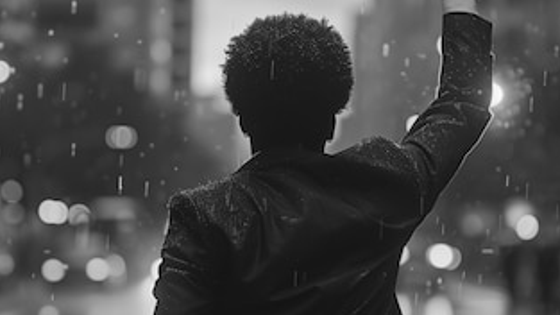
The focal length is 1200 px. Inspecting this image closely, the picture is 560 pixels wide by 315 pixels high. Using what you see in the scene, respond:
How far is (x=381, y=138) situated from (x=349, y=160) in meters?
0.12

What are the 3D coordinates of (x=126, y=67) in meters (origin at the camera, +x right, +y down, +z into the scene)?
(-8.33, -4.89, 65.32)

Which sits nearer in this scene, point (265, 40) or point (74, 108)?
point (265, 40)

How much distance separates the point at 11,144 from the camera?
4366 centimetres

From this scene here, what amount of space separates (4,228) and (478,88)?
37.5 m

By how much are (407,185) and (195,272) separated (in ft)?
1.60

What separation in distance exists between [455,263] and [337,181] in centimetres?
4422

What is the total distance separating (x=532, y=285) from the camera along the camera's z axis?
2455 cm

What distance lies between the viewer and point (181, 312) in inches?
91.3

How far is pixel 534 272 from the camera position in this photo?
22585 mm

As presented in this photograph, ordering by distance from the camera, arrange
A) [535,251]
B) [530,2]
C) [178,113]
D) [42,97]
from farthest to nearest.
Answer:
[530,2]
[178,113]
[42,97]
[535,251]

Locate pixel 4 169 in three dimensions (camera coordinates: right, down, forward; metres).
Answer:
(-11.21, 0.48, 48.95)

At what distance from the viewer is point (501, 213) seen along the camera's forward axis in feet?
191

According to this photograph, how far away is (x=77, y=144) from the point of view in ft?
141

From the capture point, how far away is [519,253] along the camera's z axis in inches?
927

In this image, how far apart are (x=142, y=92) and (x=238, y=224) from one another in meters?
58.3

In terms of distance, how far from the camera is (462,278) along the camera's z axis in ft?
161

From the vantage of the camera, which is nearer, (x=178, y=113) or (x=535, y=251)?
(x=535, y=251)

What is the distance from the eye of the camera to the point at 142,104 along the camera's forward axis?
2211 inches

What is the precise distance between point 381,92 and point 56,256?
23.2 meters

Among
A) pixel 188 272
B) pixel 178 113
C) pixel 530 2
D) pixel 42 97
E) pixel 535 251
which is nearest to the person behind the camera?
pixel 188 272

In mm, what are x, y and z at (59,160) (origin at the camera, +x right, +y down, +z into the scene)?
(-7939, 100, 43409)

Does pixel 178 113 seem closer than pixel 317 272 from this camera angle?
No
